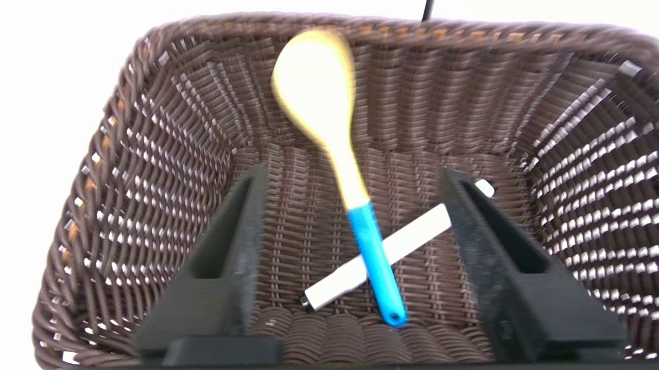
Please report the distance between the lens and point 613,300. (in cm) 17.5 centimeters
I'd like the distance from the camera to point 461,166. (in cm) 25.3 centimeters
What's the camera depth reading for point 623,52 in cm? 17.4 centimeters
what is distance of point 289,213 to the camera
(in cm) 24.5 centimeters
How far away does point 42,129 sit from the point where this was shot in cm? 30.9 centimeters
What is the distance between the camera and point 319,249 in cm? 23.3 centimeters
